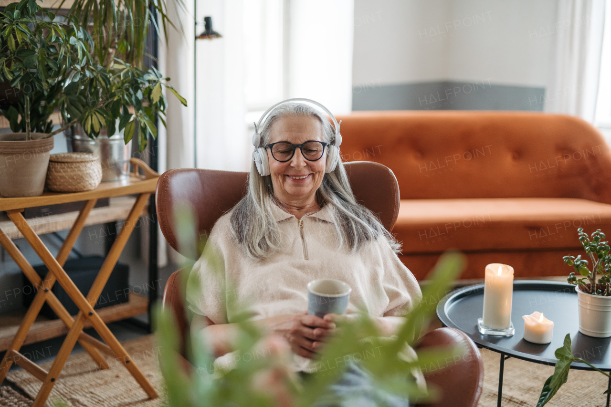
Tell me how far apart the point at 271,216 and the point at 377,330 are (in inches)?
46.5

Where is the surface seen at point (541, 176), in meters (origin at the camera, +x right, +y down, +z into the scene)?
(1.32, -0.15, 2.98)

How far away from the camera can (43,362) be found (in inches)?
85.4

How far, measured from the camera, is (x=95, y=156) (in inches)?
70.5

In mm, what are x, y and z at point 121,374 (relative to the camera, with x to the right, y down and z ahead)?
(-731, 681, 2127)

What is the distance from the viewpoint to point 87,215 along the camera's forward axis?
6.22 ft

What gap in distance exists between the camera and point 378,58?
4.16 m

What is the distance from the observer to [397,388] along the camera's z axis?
26 centimetres

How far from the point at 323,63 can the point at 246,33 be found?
517 millimetres

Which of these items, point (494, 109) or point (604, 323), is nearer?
point (604, 323)

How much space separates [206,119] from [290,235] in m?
1.61

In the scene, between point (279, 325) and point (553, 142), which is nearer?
point (279, 325)

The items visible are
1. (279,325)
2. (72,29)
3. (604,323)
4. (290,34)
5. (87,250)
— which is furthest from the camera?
(290,34)

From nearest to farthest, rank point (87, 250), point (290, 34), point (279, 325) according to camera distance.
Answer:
1. point (279, 325)
2. point (87, 250)
3. point (290, 34)

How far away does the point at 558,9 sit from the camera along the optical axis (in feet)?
12.0

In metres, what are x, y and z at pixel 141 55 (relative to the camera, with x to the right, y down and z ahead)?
(-0.60, -0.54, 1.95)

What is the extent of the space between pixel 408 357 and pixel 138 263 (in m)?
2.71

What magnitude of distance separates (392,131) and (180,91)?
1146mm

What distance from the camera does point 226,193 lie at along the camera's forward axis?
1589mm

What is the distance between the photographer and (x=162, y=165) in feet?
9.20

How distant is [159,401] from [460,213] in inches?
93.2

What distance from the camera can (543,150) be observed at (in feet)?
9.78
